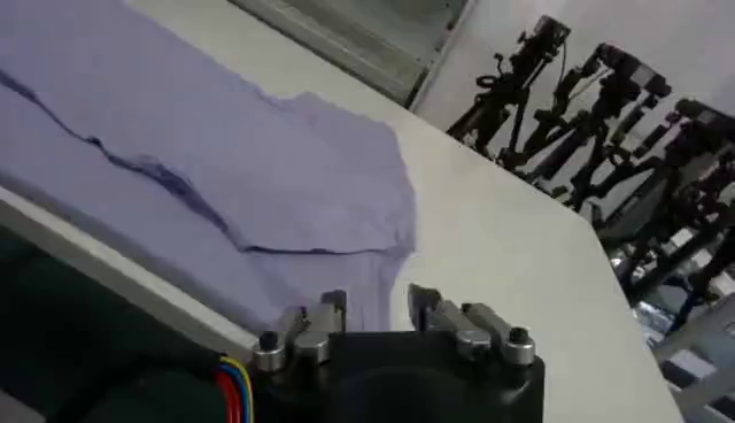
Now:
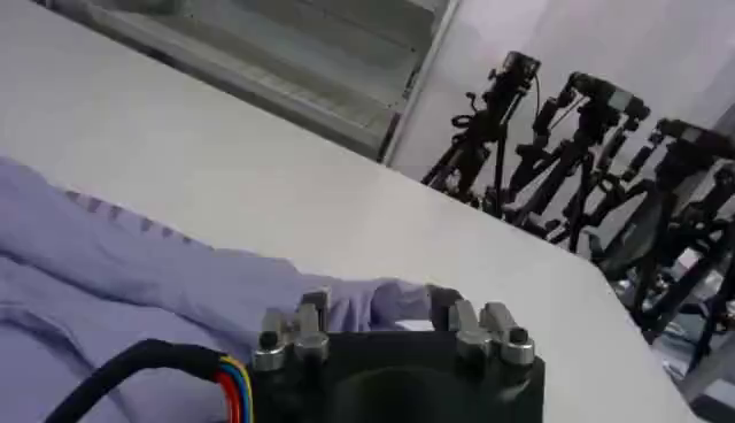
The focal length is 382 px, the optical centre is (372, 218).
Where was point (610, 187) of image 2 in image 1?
[620, 161]
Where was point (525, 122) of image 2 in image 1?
[547, 88]
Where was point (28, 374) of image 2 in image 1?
[175, 215]
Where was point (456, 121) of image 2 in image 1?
[481, 81]
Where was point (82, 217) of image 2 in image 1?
[185, 119]
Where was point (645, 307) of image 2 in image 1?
[635, 276]
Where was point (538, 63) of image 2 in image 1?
[567, 30]
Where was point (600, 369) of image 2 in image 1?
[575, 293]
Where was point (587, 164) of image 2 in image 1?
[600, 137]
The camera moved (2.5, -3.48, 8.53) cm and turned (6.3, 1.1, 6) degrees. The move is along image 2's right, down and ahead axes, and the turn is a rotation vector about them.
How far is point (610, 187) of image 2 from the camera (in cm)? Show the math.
Same point in image 1: (620, 161)
Lens distortion: small
With the camera's turn undone = (620, 161) rotated by (-6.3, -1.1, -6) degrees = (601, 179)
Shift in x = 601 - 610 = -9 px, too small to triangulate
Depth by eye ~ 123.8 cm
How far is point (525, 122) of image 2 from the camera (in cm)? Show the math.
Same point in image 1: (547, 88)
Lens distortion: small
With the camera's turn undone = (547, 88) rotated by (-6.3, -1.1, -6) degrees = (521, 118)
Shift in x = 521 - 525 = -4 px, too small to triangulate
Depth by eye ~ 140.1 cm
